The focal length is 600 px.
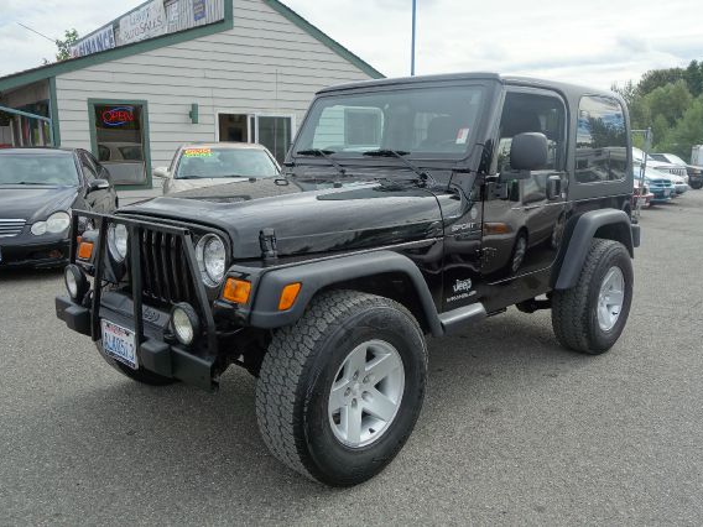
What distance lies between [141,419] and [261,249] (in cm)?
155

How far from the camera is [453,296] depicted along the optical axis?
132 inches

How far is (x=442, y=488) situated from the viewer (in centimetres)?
275

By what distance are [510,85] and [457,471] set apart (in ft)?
7.19

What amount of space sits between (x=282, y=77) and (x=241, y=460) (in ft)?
35.9

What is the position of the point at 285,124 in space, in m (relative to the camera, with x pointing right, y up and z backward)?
(-1.43, 3.02, -12.97)

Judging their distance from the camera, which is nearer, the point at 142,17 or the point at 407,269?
the point at 407,269

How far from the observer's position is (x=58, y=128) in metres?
10.4

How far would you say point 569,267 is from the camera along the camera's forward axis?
4083 millimetres

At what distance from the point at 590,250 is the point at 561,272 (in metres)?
0.37

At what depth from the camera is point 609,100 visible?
459 centimetres

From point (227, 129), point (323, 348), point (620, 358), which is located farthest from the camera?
point (227, 129)

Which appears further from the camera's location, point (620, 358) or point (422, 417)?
point (620, 358)

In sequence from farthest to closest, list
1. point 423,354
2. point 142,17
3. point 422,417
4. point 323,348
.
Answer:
point 142,17
point 422,417
point 423,354
point 323,348

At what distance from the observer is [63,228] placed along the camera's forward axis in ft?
22.0

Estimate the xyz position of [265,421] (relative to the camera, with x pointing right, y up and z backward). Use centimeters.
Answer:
(-36, -67, -253)

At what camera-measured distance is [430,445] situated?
3136mm

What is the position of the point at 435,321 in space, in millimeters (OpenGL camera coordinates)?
(426, -293, -3044)

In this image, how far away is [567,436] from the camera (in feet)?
10.6

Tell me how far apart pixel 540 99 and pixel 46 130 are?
37.3 feet

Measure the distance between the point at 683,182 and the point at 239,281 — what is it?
18.6 meters

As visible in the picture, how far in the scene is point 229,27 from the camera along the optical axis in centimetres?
1196

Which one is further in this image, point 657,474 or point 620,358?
point 620,358
